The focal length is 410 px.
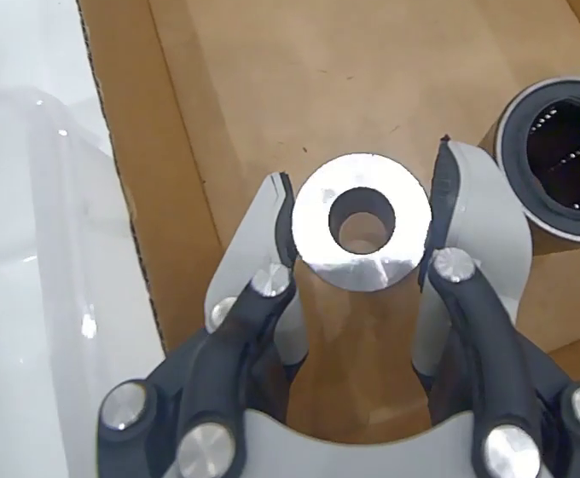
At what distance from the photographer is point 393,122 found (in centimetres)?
18.1

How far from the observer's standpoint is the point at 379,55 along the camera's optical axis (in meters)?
0.184

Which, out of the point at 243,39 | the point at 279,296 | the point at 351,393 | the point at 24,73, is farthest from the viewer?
the point at 24,73

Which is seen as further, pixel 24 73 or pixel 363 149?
pixel 24 73

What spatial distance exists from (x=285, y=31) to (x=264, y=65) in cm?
2.1

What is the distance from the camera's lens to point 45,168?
0.222 m

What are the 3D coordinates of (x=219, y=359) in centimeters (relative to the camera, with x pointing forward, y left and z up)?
(7.9, 1.2, -2.1)

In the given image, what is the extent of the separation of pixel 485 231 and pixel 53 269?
0.657 ft

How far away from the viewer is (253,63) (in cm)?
19.9

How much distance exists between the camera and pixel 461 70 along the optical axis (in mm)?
175

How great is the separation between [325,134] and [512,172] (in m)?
0.101

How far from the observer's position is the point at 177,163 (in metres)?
0.179

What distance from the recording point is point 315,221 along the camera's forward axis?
4.34 inches

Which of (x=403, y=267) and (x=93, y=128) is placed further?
(x=93, y=128)

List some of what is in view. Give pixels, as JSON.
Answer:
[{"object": "silver metal bushing", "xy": [362, 232]}]

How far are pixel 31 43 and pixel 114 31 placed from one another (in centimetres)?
10.5

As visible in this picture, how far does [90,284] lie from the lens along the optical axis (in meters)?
0.212

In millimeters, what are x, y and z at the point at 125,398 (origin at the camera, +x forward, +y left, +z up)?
(82, 28, -27)
